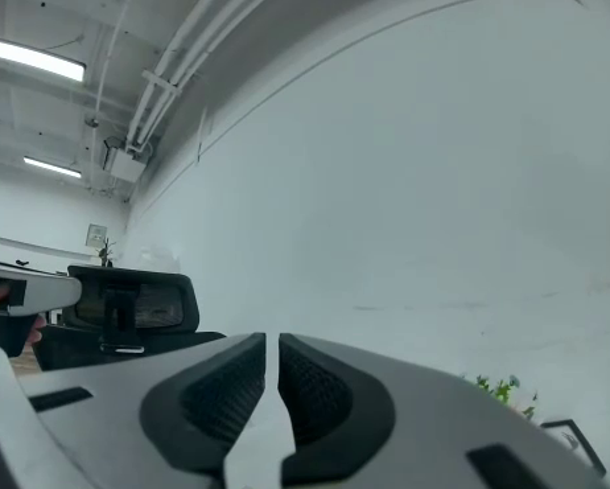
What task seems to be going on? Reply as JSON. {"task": "unclear; the gripper faces a plain wall and holds no visible object"}
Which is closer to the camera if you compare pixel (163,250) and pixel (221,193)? Pixel (221,193).
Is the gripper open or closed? Closed, or very nearly so
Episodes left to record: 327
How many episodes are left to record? There are 327 episodes left to record.
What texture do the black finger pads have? The black pads have a fine, bumpy grid-like texture on their inner faces.
